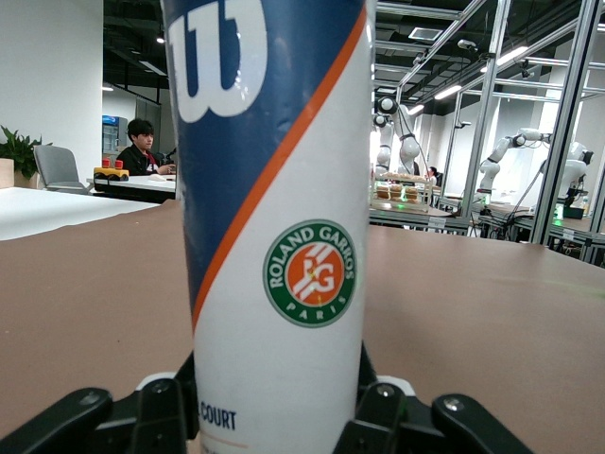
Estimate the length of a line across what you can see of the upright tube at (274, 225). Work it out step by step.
Real span ≈ 5.8 cm
Opposite edges: (183, 229), (367, 221)
Span in pixels = √((367 - 183)² + (229 - 221)²) = 184 px
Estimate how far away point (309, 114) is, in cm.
9.8
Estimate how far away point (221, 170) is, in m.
0.102
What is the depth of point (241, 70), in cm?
9.5
